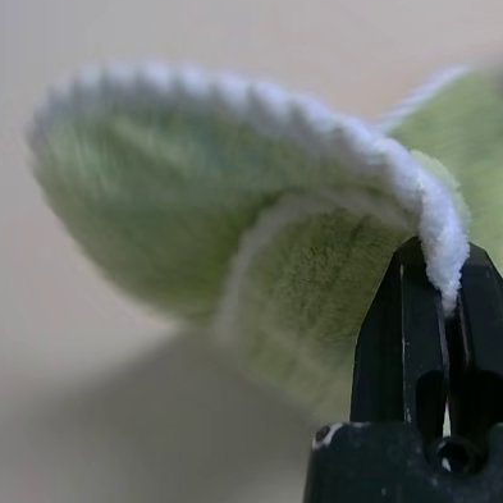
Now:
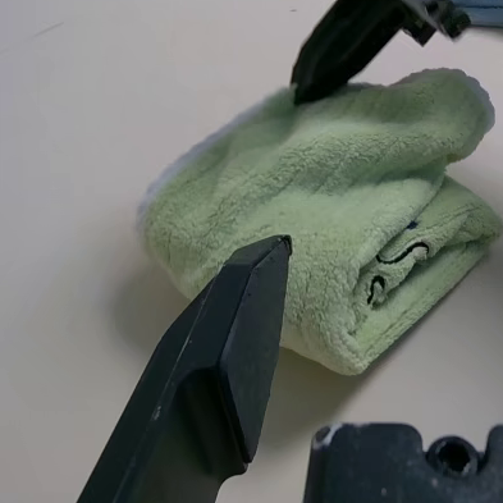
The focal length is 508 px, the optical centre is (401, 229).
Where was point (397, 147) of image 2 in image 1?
moved
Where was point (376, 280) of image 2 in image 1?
moved
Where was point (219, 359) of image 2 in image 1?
on the gripper
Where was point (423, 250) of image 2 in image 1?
moved
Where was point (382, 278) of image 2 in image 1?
moved
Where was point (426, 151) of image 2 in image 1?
moved
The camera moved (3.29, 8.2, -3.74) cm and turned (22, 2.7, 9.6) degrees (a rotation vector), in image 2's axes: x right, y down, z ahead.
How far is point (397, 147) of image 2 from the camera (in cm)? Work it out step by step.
Same point in image 1: it moved, so can't triangulate
Estimated depth ≈ 22.4 cm
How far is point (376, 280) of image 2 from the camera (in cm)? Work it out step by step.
Same point in image 1: it moved, so can't triangulate
Estimated depth ≈ 21.7 cm
